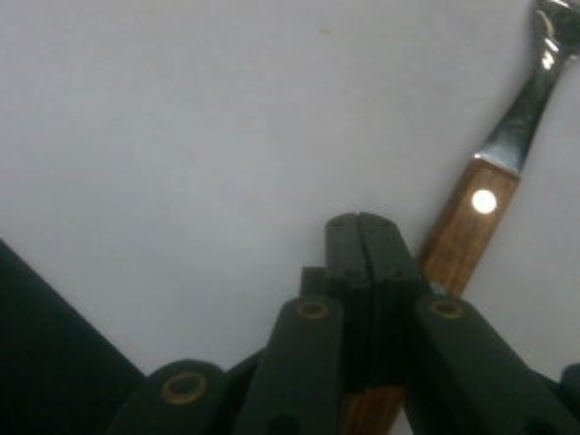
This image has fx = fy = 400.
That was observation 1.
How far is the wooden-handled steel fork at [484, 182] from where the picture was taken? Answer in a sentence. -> The picture puts the wooden-handled steel fork at [484, 182] at a depth of 10.8cm.
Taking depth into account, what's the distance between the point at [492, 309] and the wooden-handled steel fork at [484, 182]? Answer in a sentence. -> The real-world distance between the point at [492, 309] and the wooden-handled steel fork at [484, 182] is approximately 3.6cm.
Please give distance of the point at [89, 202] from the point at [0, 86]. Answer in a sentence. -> Between the point at [89, 202] and the point at [0, 86], the distance is 4.6cm.
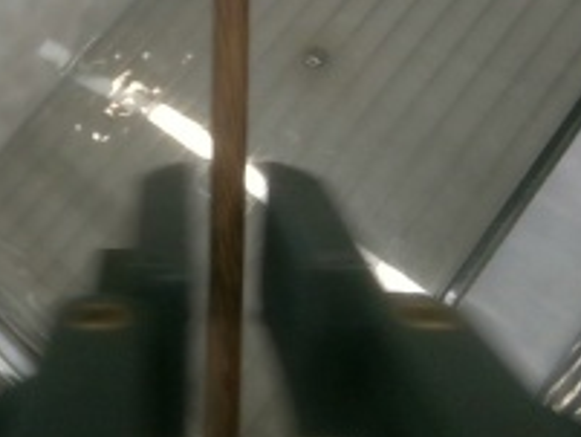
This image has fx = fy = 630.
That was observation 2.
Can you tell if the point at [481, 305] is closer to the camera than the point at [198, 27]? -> Yep
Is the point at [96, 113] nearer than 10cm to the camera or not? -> Nope
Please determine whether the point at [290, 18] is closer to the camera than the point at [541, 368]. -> Nope
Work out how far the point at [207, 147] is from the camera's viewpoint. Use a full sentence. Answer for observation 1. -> The camera's distance to the point at [207, 147] comes out to 11.9cm.
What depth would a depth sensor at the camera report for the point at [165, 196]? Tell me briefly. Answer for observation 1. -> The depth at the point at [165, 196] is 11.9cm.
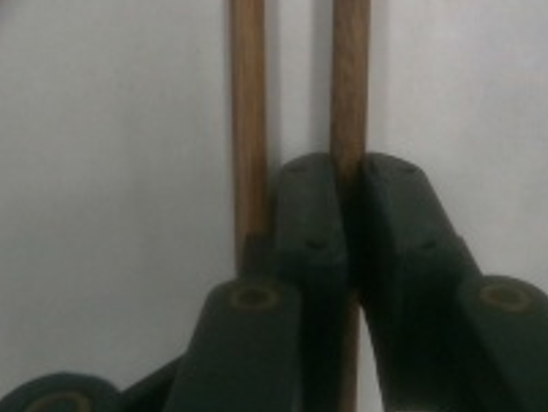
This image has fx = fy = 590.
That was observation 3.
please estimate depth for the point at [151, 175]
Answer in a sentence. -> Relative to the camera, the point at [151, 175] sits at a depth of 11.1cm.
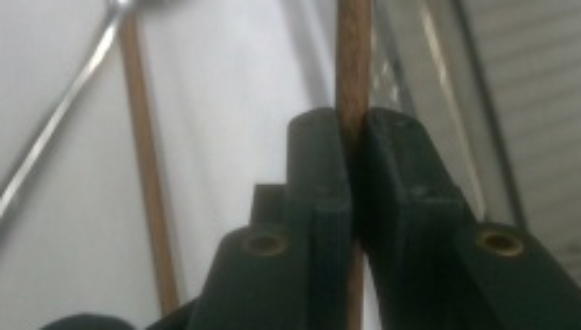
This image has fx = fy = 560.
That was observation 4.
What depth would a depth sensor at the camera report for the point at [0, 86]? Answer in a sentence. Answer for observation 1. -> Seen from the camera, the point at [0, 86] lies at a depth of 12.6cm.
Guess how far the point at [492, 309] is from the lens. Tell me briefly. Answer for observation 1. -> The depth of the point at [492, 309] is 10.7cm.
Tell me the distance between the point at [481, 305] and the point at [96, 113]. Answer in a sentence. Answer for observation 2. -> Going straight from the point at [481, 305] to the point at [96, 113] covers 13.8cm.
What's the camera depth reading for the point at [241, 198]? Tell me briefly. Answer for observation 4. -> Measured from the camera, the point at [241, 198] is 19.9cm away.
